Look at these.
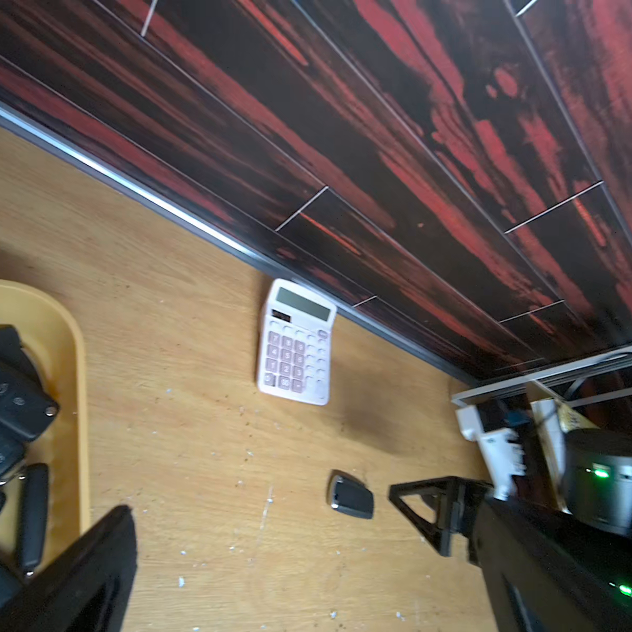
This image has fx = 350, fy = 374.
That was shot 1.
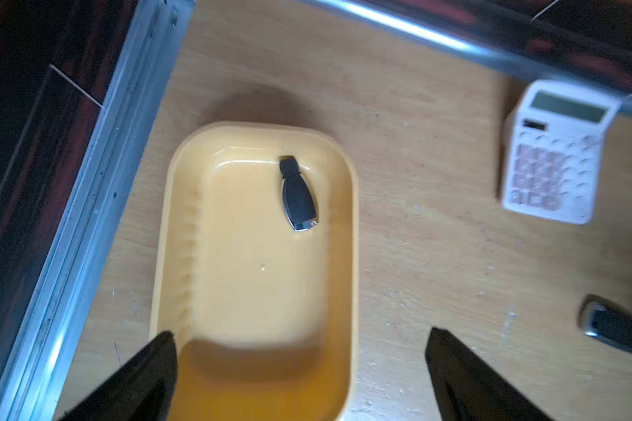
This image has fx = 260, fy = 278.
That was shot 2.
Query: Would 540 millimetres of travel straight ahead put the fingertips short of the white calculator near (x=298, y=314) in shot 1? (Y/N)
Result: N
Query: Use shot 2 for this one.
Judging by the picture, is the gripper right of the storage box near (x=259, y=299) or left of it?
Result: right
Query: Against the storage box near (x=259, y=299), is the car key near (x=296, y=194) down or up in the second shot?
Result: up
